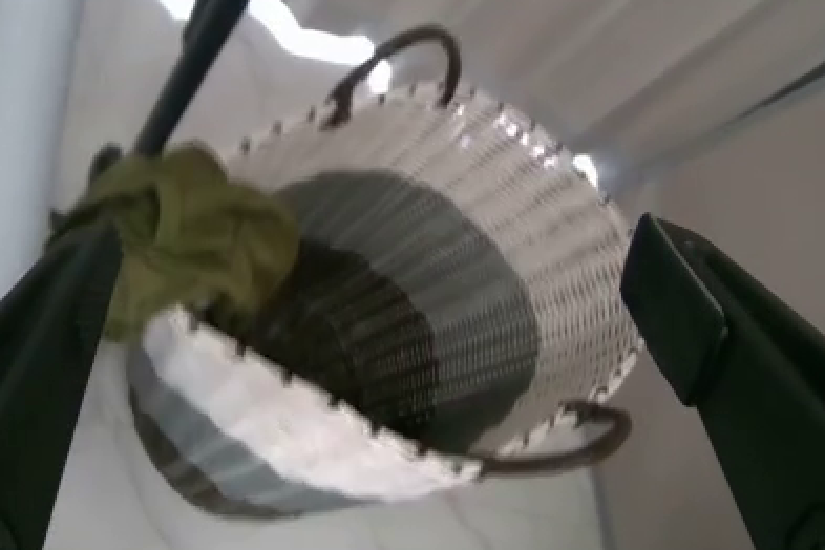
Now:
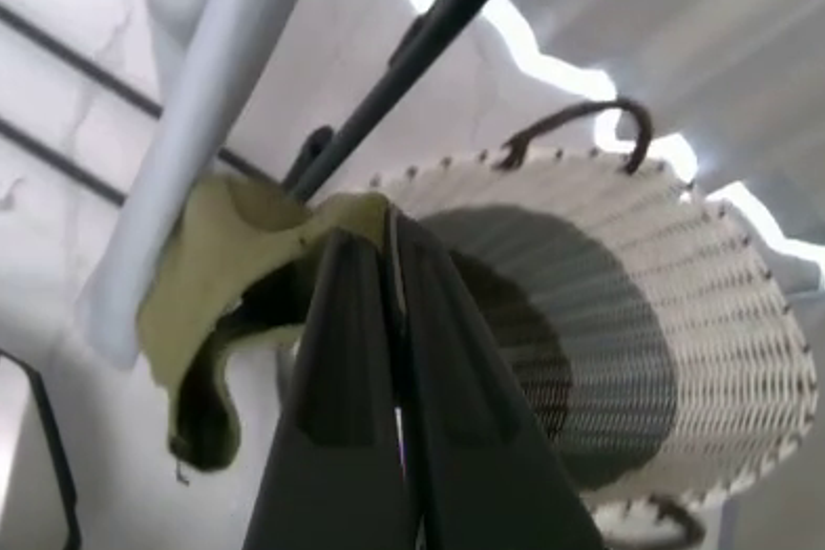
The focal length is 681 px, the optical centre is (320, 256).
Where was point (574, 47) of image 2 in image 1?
[332, 17]
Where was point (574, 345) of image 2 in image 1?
[424, 297]
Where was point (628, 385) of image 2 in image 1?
[486, 318]
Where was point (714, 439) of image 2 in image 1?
[581, 339]
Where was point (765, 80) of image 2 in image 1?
[505, 16]
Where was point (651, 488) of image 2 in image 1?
[556, 399]
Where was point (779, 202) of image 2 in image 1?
[540, 125]
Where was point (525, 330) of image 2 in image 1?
[373, 299]
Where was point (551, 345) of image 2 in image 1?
[402, 305]
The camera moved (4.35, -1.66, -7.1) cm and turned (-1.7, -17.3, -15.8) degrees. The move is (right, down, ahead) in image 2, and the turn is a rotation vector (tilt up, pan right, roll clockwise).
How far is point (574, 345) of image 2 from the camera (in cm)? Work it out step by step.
In image 1: (424, 297)
Lens distortion: small
Without the rotation = (424, 297) rotated by (1.7, 17.3, 15.8) degrees = (634, 339)
Shift in x = 634 − 574 = 60 px
Pixels from centre = 634 − 320 = 314 px
Depth = (focal length × move right − pixels from centre × move ahead) ÷ shift = (681 × 4.35 − 314 × (-7.1)) ÷ 60 = (2962.35 − (-2229.4)) ÷ 60 = 5191.75 ÷ 60 = 86.5 cm
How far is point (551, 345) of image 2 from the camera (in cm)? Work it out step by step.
In image 1: (402, 305)
Lens distortion: small
Without the rotation = (402, 305) rotated by (1.7, 17.3, 15.8) degrees = (607, 340)
Shift in x = 607 − 551 = 56 px
Pixels from centre = 607 − 320 = 287 px
Depth = (focal length × move right − pixels from centre × move ahead) ÷ shift = (681 × 4.35 − 287 × (-7.1)) ÷ 56 = (2962.35 − (-2037.7)) ÷ 56 = 5000.05 ÷ 56 = 89.3 cm
